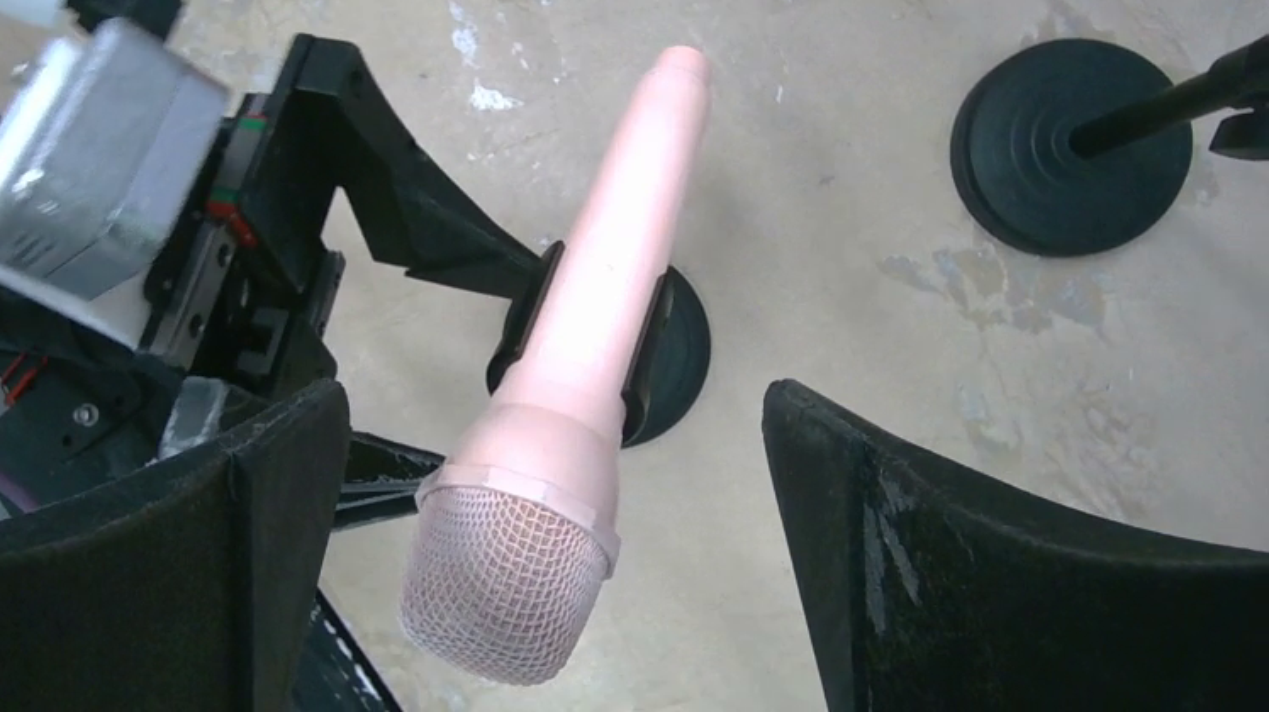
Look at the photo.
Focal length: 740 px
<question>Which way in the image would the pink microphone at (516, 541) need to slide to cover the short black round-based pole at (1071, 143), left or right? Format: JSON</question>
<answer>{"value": "right"}</answer>
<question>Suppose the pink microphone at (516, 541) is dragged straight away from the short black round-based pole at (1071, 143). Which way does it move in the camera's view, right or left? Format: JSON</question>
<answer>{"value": "left"}</answer>
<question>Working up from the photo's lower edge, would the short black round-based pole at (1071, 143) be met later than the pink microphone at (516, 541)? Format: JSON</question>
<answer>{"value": "yes"}</answer>
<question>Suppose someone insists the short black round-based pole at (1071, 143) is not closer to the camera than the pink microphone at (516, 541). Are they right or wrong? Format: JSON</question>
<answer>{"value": "right"}</answer>
